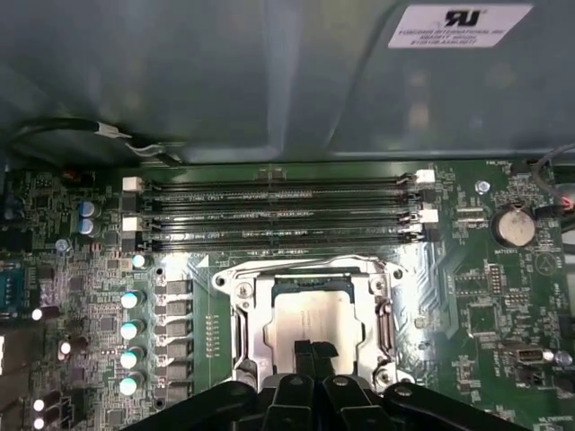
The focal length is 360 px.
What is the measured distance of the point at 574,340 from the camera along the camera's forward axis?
190 millimetres

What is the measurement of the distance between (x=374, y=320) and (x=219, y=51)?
14.3 centimetres

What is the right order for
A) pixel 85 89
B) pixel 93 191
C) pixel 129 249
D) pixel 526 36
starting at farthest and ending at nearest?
pixel 93 191 → pixel 129 249 → pixel 85 89 → pixel 526 36

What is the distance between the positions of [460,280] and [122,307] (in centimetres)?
18.0

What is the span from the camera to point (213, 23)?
89 mm

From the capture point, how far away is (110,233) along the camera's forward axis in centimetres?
18.7

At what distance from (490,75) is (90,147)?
0.17 metres

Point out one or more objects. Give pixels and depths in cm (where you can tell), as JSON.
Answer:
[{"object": "coin battery", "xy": [514, 226], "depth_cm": 19.1}, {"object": "cpu cover", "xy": [250, 324], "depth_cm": 18.0}, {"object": "thin wire lever", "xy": [297, 264]}]

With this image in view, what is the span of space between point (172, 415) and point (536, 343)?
193 millimetres

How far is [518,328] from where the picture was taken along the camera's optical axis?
19.1 centimetres

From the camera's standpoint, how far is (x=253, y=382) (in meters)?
0.17

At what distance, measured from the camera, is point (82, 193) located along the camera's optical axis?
0.19 m

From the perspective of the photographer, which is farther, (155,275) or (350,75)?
(155,275)

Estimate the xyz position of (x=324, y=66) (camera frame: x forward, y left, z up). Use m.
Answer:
(0.106, -0.012, 0.046)

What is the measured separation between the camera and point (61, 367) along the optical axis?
17.8 cm

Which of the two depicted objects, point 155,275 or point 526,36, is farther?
point 155,275

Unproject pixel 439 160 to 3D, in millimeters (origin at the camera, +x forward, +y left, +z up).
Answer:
(200, -87, 33)

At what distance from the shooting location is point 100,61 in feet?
0.34
